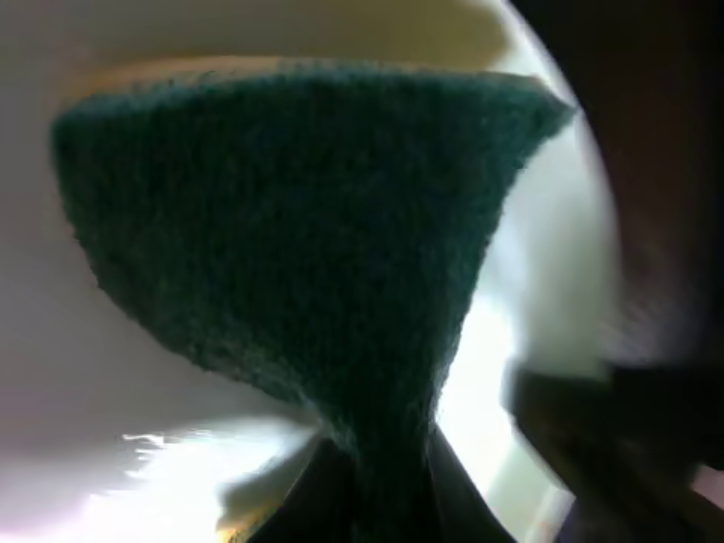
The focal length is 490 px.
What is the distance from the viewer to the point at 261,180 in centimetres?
7.9

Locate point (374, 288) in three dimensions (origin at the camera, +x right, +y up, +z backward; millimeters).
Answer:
(2, -3, -82)

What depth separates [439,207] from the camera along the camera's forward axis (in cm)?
8.0

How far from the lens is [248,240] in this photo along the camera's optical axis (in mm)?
83

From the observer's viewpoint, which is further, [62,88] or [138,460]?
[138,460]

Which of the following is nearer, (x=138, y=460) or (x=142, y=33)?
(x=142, y=33)

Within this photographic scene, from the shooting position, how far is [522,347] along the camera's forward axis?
12.7 cm

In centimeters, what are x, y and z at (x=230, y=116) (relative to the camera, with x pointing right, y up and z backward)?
(-2.1, 2.4, -7.8)

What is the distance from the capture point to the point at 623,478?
0.329 feet

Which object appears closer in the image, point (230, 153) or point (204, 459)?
point (230, 153)

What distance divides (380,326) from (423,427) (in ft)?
0.066

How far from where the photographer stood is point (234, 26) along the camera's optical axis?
8.0 cm

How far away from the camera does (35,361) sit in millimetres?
93

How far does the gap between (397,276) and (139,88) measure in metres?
0.052

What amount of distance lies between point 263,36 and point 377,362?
5.8 centimetres

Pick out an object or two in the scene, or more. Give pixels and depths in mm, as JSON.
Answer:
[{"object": "green sponge", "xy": [305, 227], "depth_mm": 80}]

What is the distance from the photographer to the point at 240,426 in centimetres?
11.0

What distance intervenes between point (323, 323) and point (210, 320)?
2.2 cm
